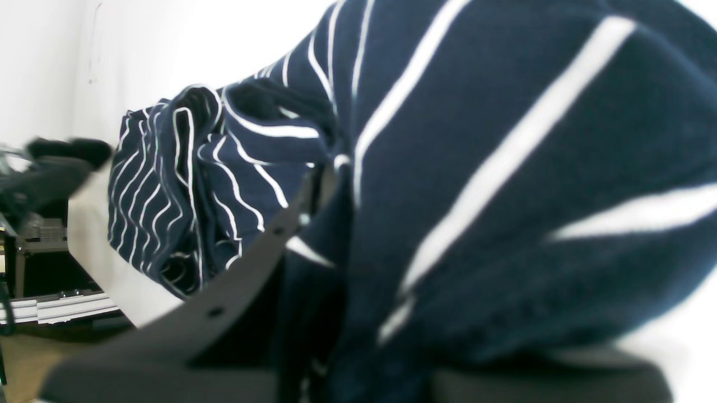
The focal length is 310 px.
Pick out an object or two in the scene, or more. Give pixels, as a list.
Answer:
- cloth (504,168)

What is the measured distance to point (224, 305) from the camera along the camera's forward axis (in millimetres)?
56
